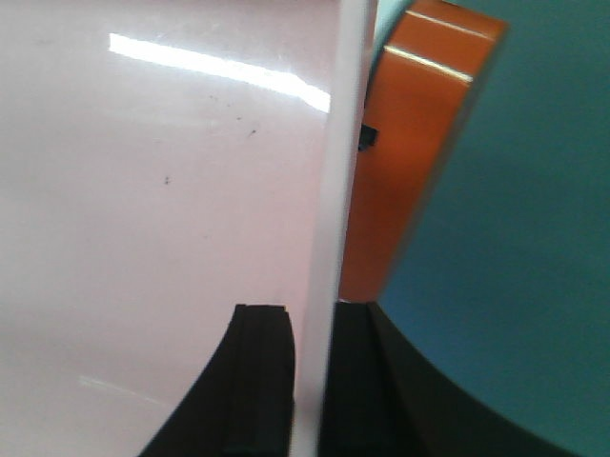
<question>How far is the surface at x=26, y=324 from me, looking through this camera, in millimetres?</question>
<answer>about 192 mm</answer>
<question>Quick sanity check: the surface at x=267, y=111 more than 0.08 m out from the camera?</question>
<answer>yes</answer>
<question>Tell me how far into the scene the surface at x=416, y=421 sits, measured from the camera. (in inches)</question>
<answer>about 2.6 in</answer>
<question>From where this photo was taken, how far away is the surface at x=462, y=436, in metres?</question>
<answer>about 0.064 m</answer>
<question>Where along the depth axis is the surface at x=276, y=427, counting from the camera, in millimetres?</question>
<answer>about 68 mm</answer>
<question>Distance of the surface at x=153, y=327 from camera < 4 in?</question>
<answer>no</answer>
